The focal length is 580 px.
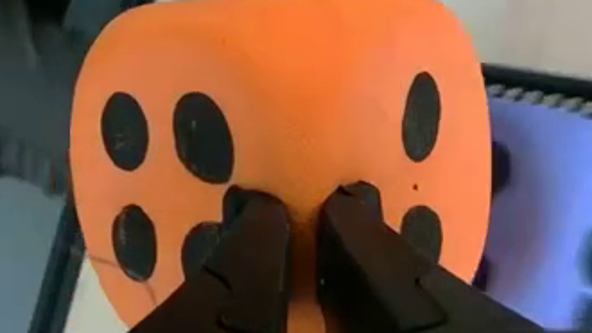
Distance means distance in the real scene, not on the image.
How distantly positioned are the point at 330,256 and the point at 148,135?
0.050 metres

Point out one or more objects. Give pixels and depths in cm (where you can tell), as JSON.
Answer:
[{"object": "purple die", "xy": [580, 235]}, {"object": "orange die", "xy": [275, 111], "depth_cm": 10.2}]

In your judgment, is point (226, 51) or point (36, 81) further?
point (36, 81)

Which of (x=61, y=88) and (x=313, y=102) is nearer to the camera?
(x=313, y=102)

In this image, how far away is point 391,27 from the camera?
4.53 inches

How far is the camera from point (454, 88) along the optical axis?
4.94 inches

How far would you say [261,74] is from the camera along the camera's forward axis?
0.103 m

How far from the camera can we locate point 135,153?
0.413ft

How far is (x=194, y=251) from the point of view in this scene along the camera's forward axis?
120 mm

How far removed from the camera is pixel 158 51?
4.58 inches

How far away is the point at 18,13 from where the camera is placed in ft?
1.821

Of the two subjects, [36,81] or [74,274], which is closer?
[74,274]

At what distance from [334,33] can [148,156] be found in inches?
1.86

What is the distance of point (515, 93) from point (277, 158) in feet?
0.485

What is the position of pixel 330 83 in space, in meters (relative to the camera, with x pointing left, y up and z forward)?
(-0.006, 0.015, 0.105)

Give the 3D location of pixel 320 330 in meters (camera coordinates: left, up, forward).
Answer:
(-0.004, -0.027, 0.100)

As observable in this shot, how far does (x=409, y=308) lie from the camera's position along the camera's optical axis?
6.9cm

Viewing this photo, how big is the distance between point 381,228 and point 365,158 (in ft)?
0.066
